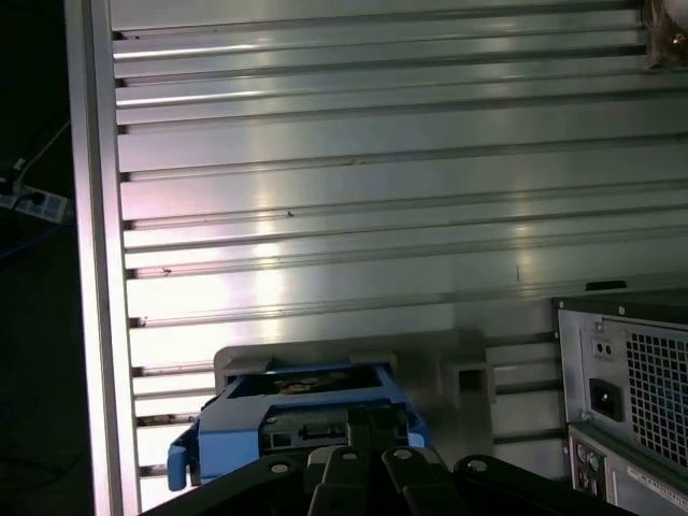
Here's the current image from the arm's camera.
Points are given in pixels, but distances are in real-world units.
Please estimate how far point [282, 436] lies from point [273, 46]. That's roughly 31.1 cm.
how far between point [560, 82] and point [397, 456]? About 36.6 cm apart.
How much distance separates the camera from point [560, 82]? Close to 36.2 cm.
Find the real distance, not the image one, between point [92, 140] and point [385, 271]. I get 26.5 cm.
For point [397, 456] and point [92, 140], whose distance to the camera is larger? Point [92, 140] is the farther one.
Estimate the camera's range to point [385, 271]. It's about 35.2 cm away.
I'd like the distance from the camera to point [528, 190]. Somewhere near 35.8 cm.
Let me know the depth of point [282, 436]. That's 19.1 cm.
